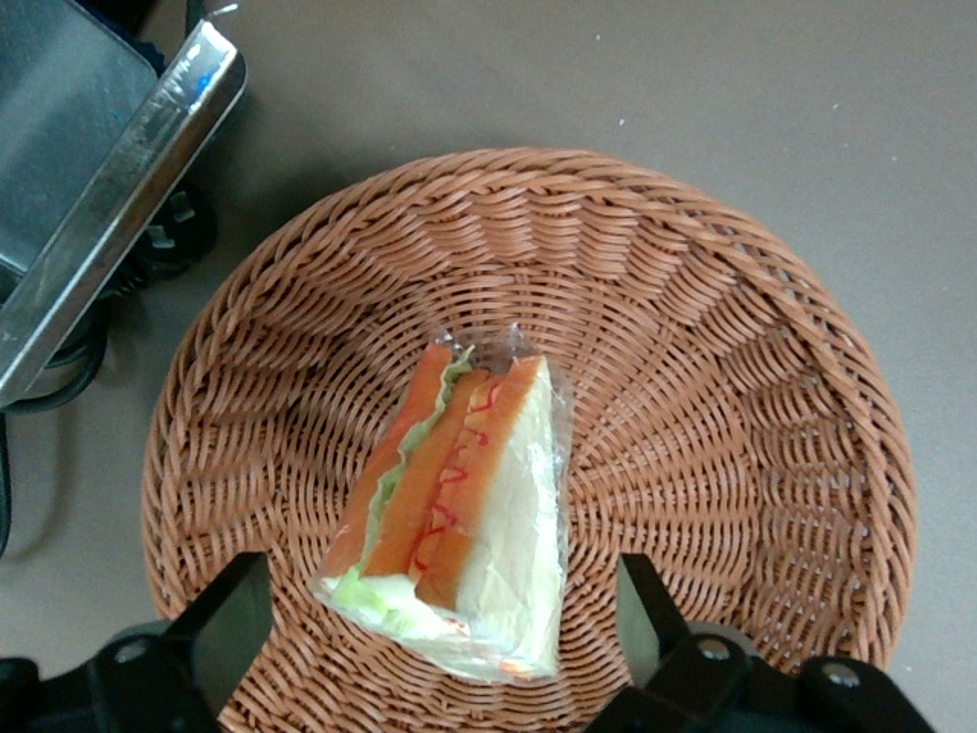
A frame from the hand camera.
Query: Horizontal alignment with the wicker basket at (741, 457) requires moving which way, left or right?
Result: Right, that's it.
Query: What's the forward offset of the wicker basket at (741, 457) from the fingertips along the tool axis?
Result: Around 9.1cm to go.
